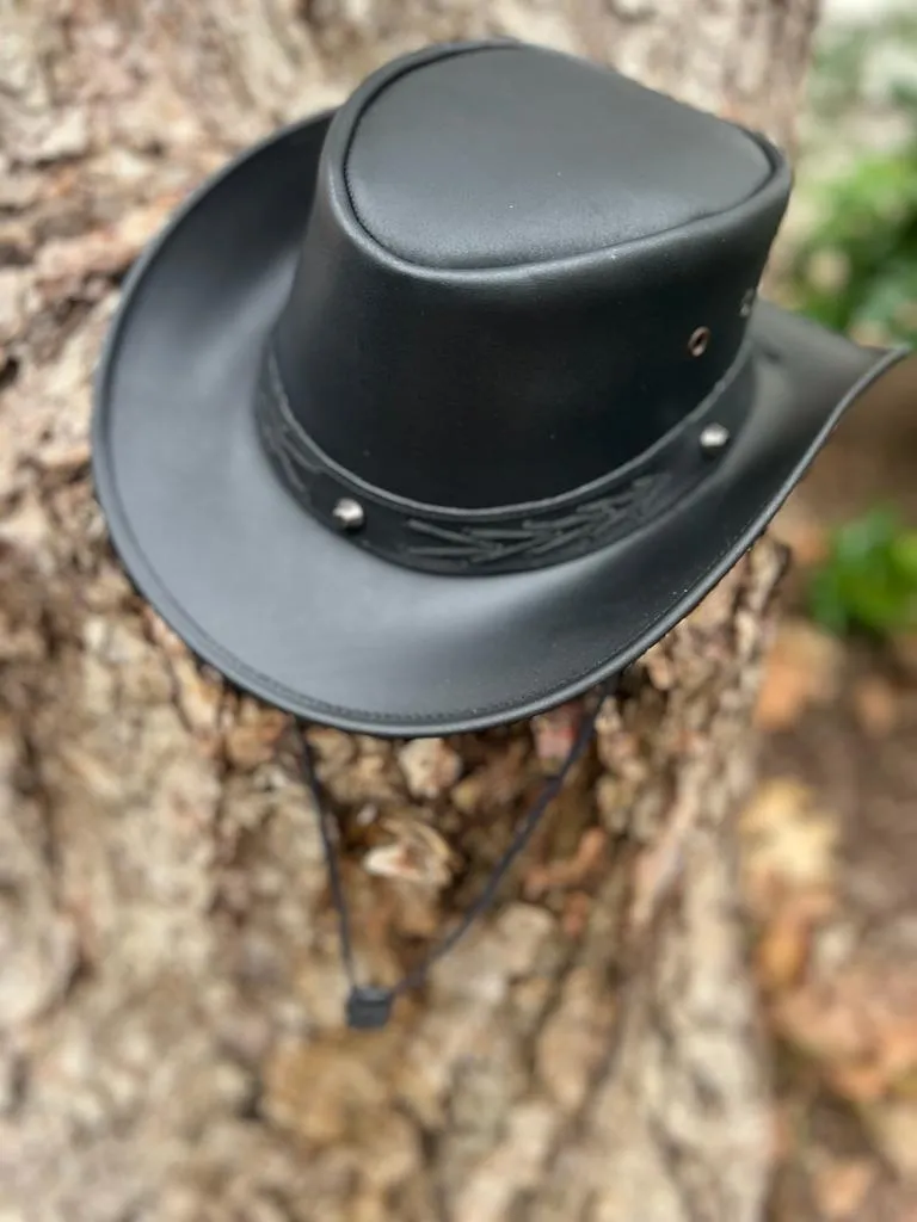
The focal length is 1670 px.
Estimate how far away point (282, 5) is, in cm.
79.5
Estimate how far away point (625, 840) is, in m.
0.756
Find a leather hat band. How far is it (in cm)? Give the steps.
Position in the image: (505, 523)
Edge pixels: (296, 498), (707, 471)
Size in the image = sqrt((707 - 296)^2 + (498 - 471)^2) = 412 px
Real size ≈ 15.6 cm
Distance = focal length * real size / size in the image = 1670 * 15.6 / 412 = 63.2 cm
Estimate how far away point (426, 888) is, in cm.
74.1
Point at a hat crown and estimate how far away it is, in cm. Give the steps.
Position in the image: (516, 273)
Edge pixels: (293, 417), (751, 135)
Size in the image = sqrt((751 - 293)^2 + (417 - 135)^2) = 538 px
Real size ≈ 19.1 cm
Distance = focal length * real size / size in the image = 1670 * 19.1 / 538 = 59.3 cm
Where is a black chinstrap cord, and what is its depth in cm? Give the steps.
Position in the image: (383, 1000)
Edge pixels: (342, 961), (615, 682)
Size in the image = sqrt((615 - 342)^2 + (961 - 682)^2) = 390 px
Real size ≈ 17.3 cm
Distance = focal length * real size / size in the image = 1670 * 17.3 / 390 = 74.1 cm
